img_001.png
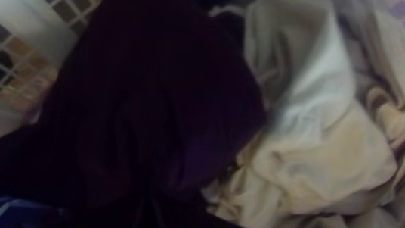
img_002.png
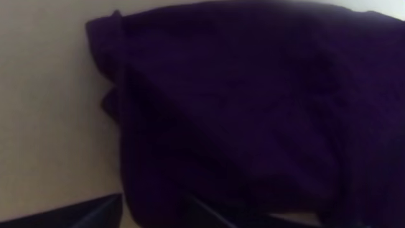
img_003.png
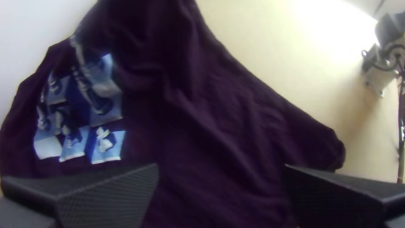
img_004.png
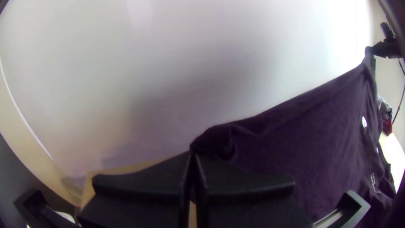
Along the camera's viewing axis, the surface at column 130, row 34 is 256 millimeters out.
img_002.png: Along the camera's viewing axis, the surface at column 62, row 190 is 128 millimeters out.
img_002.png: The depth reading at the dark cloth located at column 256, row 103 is 150 millimeters.
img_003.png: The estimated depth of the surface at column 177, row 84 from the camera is 303 millimeters.
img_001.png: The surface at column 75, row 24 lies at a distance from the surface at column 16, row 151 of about 154 millimeters.
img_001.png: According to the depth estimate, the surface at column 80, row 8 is 243 millimeters from the camera.
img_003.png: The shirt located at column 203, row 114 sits 297 millimeters from the camera.
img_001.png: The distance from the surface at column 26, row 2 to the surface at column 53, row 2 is 30 millimeters.
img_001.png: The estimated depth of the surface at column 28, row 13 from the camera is 196 millimeters.
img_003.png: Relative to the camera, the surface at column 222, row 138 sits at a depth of 274 millimeters.
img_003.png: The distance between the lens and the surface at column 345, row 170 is 259 millimeters.
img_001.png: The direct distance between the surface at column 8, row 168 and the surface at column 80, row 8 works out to 183 millimeters.
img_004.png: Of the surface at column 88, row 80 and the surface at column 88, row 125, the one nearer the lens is the surface at column 88, row 80.
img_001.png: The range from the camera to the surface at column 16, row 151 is 211 millimeters.
